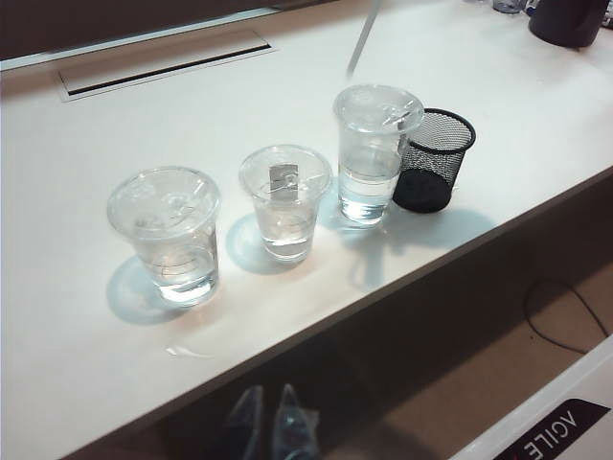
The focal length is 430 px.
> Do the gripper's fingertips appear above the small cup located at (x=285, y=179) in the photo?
no
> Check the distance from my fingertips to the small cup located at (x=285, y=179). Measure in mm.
368 mm
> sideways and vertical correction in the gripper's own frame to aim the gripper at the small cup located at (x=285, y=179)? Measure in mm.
left: 24 mm, down: 93 mm
